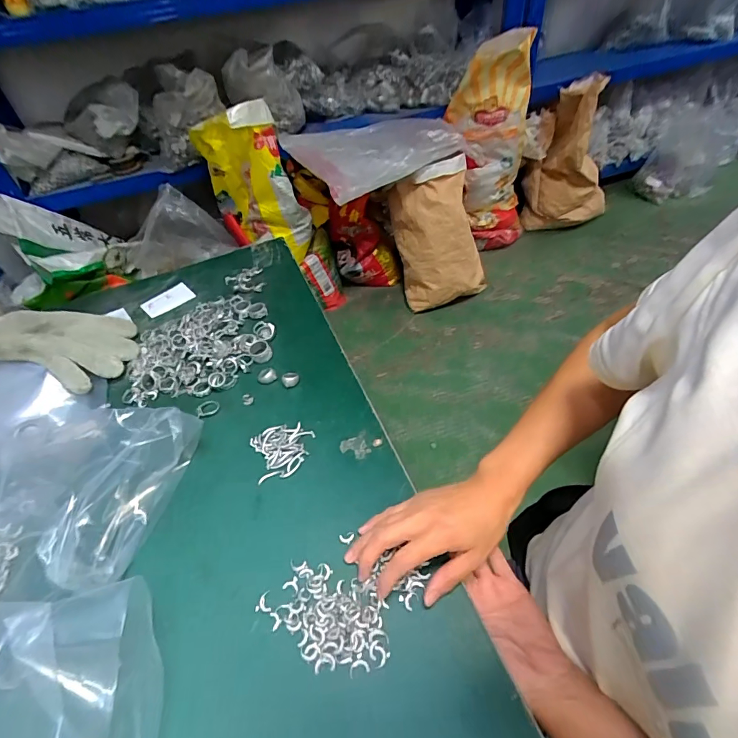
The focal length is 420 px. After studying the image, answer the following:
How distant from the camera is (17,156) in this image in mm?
1295

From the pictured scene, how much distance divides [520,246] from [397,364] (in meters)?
0.938

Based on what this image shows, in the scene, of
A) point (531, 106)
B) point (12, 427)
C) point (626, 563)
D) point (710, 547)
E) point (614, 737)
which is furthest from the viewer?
point (531, 106)

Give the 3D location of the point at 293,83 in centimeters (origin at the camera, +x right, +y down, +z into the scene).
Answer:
(-28.1, -106.6, 155.2)

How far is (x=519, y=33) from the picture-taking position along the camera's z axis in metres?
1.462

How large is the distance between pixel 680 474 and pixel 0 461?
2.037ft

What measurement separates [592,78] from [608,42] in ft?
0.699

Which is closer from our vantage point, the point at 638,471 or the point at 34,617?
the point at 638,471

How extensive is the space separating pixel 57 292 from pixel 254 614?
1360 mm

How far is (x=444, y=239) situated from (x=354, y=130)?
1.734ft

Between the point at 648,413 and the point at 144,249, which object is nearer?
the point at 648,413

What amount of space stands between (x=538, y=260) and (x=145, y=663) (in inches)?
77.52

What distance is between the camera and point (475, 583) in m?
0.380

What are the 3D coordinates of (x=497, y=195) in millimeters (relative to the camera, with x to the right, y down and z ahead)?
(564, -761, 1819)

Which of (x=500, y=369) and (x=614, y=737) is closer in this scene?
(x=614, y=737)

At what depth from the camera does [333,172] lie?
1.362 metres

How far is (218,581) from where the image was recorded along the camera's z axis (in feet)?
1.232

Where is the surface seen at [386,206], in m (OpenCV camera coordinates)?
(0.076, -0.697, 1.774)

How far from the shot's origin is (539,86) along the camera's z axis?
1.711 meters

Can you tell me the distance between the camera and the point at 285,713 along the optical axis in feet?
1.016

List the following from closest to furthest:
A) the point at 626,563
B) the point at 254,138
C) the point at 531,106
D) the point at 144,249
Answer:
the point at 626,563 → the point at 254,138 → the point at 144,249 → the point at 531,106

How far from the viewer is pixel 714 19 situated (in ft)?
5.851

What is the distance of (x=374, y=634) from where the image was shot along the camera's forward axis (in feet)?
1.096
